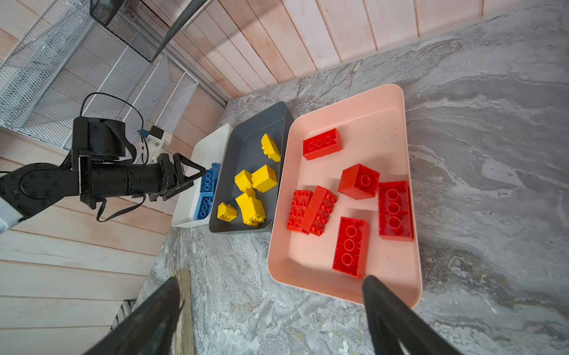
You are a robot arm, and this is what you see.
### Give the horizontal offset in the image from the fingertips to the blue lego seen at (x=206, y=196).
left 15.7cm

### I need the approach-axis distance from the fingertips to the blue lego seen at (x=206, y=196).
36.5cm

